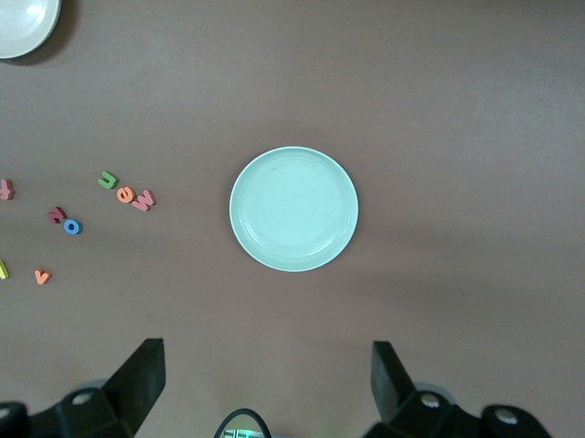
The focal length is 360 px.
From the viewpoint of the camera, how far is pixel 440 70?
513 mm

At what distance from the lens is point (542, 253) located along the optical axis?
0.571 meters

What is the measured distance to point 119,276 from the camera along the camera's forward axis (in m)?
0.611

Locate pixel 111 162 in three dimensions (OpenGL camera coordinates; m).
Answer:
(-0.293, 0.093, -0.564)

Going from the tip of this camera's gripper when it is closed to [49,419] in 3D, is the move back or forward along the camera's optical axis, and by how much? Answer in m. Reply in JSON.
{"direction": "back", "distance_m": 0.061}

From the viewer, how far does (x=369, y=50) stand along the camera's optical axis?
0.510 metres

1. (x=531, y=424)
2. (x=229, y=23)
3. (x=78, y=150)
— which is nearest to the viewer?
(x=531, y=424)

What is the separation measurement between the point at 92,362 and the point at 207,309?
0.827ft

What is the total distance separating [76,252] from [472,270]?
2.199ft

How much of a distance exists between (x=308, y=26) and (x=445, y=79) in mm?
215

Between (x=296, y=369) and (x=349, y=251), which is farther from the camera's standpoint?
(x=296, y=369)

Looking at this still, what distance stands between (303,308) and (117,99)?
1.476 ft

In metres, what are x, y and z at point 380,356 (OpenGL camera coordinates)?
(0.033, -0.052, -0.134)

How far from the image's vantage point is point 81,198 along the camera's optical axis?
1.903 ft

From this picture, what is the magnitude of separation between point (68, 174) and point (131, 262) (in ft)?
0.572

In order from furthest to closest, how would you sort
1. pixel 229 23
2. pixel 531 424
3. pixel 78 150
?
pixel 78 150 > pixel 229 23 > pixel 531 424

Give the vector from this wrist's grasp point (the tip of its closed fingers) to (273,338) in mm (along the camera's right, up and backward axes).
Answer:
(-26, -150, -464)

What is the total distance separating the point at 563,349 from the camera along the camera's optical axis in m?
0.607

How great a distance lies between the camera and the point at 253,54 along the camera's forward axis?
1.697 ft

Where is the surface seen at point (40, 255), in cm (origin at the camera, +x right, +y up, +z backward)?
(-44.1, -6.0, -60.7)

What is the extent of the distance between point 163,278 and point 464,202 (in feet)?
1.692

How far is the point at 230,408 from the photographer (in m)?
0.667

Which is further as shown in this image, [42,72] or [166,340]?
[166,340]

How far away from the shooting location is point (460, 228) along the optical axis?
0.567 metres

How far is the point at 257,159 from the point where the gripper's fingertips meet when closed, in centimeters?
39.7

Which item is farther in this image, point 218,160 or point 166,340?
point 166,340

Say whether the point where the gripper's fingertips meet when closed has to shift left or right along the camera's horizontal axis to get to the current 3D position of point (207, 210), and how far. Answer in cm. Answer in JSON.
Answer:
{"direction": "left", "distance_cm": 13.1}
